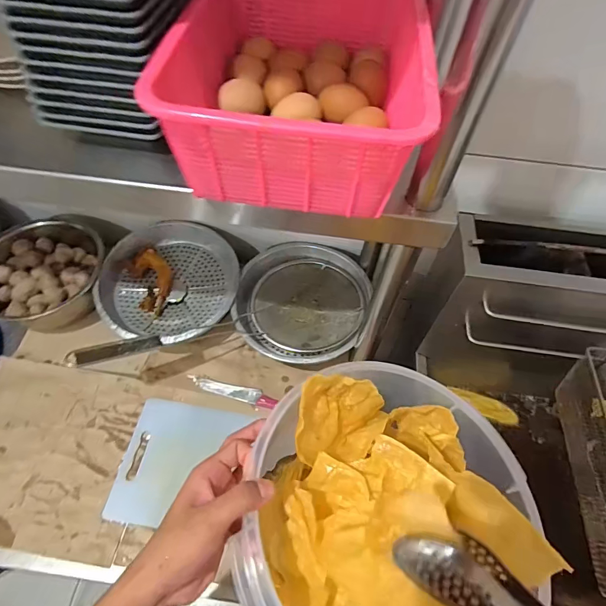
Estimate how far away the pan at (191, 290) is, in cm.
74.7
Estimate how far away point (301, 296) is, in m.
0.73
